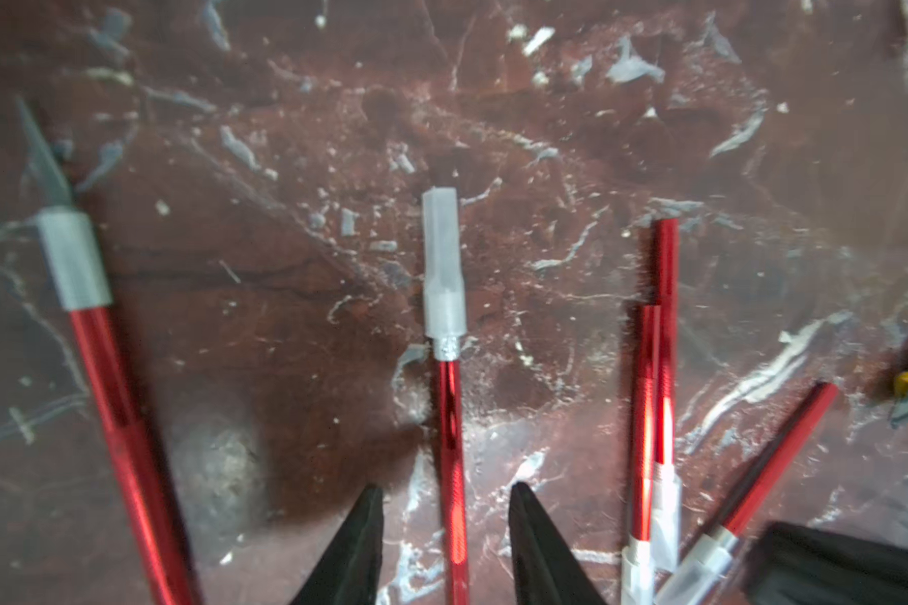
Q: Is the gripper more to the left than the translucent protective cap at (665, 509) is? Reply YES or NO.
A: YES
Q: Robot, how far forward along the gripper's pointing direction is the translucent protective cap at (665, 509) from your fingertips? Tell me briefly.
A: Roughly 30mm ahead of the tips.
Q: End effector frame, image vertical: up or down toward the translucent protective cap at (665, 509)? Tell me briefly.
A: Looks like down.
